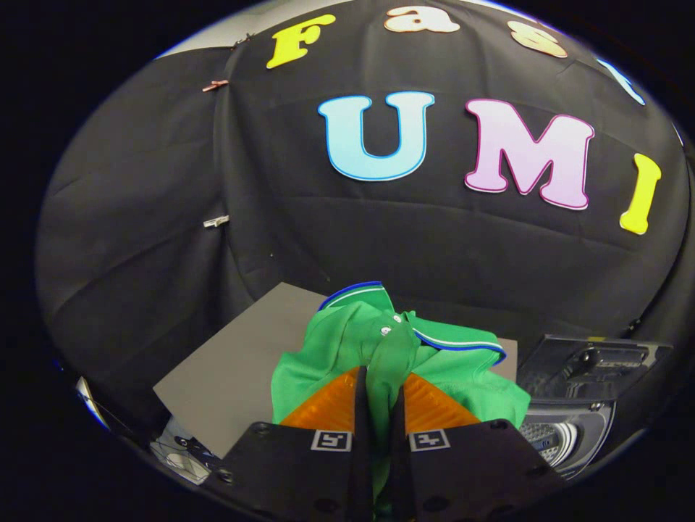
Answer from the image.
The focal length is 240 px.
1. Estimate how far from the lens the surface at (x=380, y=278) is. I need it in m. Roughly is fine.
0.80
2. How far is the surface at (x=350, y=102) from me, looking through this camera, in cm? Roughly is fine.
53
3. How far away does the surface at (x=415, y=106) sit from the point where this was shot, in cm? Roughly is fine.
47
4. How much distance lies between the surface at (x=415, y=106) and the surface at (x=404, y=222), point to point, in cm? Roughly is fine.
39
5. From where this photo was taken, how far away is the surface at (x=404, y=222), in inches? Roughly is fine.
26
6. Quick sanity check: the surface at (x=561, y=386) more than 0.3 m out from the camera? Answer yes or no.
Yes
